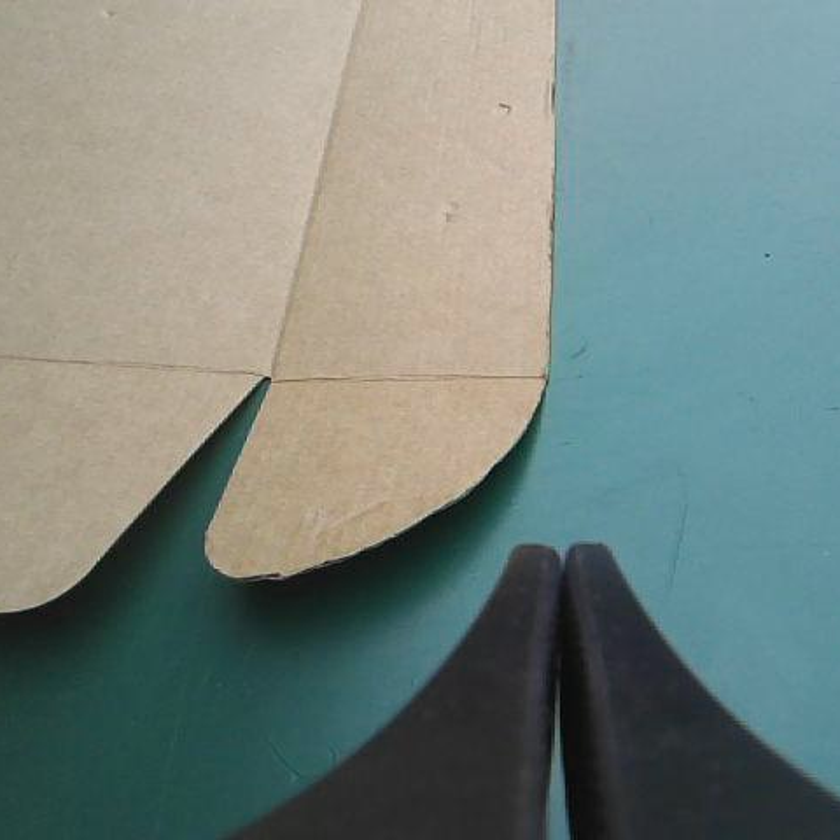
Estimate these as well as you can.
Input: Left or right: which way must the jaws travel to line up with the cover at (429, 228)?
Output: Hmm, left.
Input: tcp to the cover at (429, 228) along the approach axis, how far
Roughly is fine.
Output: Estimated 24 centimetres.
